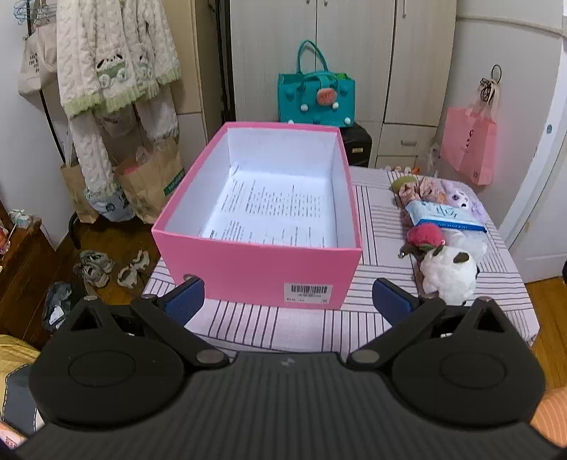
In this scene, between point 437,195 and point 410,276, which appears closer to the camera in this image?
point 410,276

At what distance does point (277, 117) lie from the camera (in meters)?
1.120

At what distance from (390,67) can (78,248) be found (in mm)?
1877

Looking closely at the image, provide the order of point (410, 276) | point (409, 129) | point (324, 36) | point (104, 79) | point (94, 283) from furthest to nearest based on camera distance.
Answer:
point (409, 129) > point (94, 283) > point (324, 36) > point (104, 79) > point (410, 276)

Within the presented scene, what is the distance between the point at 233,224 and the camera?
405 mm

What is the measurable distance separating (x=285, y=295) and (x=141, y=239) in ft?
4.123

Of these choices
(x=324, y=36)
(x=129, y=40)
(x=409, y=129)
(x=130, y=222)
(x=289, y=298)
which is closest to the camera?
(x=289, y=298)

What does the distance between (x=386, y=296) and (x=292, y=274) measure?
0.470 feet

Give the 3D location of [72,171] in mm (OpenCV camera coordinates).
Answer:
(-1026, -225, 949)

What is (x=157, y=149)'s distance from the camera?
3.391ft

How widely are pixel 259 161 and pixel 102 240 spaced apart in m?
1.268

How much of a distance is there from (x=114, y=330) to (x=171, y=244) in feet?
0.635

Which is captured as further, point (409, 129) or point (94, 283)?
point (409, 129)

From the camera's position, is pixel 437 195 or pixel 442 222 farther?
pixel 437 195

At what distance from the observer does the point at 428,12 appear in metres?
0.788

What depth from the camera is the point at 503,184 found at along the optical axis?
2.484ft

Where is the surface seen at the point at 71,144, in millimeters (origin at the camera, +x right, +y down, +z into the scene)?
(-1043, -357, 934)

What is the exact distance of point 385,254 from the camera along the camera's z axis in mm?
365

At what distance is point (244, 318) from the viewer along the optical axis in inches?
11.35

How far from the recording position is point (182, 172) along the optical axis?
1.196 metres

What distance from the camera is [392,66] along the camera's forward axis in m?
0.984

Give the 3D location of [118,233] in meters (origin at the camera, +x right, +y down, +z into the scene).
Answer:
(-0.954, 0.088, 1.289)

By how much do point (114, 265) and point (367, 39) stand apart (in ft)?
5.205
